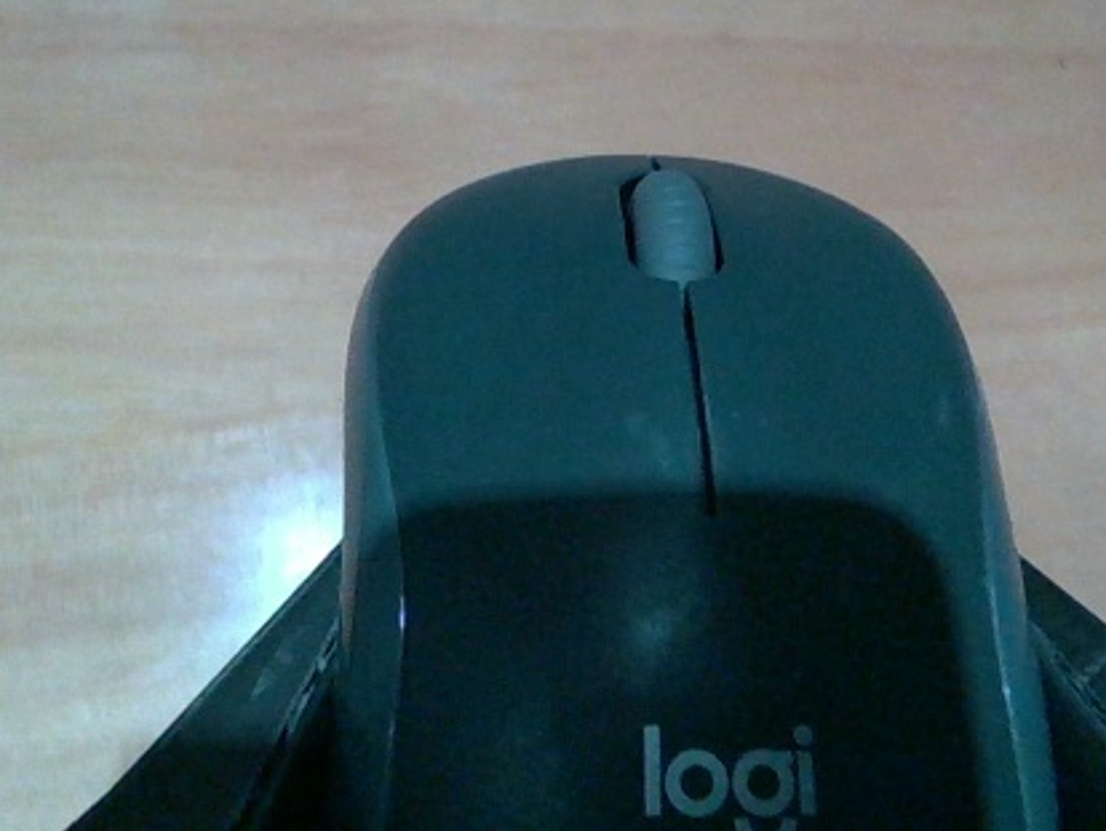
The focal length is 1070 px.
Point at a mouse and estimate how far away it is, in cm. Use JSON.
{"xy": [687, 685], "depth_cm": 7.0}
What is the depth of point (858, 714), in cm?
7.0
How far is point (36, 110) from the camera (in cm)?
13.9
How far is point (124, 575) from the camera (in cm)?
10.9
